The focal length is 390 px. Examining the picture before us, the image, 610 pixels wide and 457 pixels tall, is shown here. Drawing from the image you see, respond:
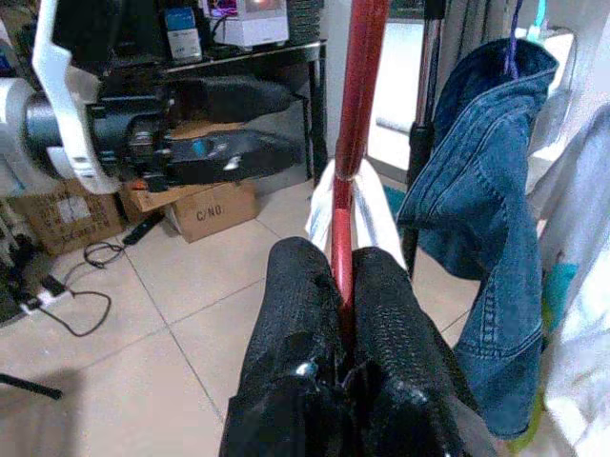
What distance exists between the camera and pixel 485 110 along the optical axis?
0.36 metres

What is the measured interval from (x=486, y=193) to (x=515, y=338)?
152 mm

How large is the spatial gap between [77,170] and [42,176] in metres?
0.03

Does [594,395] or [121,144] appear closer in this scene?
[121,144]

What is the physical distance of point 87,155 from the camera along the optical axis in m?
0.20

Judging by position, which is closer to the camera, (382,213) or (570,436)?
(382,213)

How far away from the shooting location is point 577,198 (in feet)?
1.40

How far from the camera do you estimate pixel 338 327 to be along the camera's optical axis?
0.223ft

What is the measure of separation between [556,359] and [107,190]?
1.464 feet

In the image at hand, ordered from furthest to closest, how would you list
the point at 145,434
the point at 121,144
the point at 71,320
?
the point at 71,320
the point at 145,434
the point at 121,144

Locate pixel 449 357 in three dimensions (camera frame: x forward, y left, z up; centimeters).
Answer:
(6.8, -2.5, -2.4)

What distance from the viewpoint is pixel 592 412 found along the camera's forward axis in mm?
337

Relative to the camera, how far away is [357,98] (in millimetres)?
72

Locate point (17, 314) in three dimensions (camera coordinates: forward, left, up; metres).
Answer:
(1.290, 0.982, -0.310)

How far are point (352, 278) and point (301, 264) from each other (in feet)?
0.04

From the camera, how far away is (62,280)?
1.45 meters

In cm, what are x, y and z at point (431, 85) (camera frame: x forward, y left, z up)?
(49.6, -15.9, 17.9)

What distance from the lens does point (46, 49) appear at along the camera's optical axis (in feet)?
0.52

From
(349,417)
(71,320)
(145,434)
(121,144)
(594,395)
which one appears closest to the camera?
(349,417)

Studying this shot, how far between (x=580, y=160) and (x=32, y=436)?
4.143 ft

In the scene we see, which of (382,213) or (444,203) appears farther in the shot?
(444,203)

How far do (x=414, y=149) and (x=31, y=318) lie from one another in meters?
1.40

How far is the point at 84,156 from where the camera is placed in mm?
195
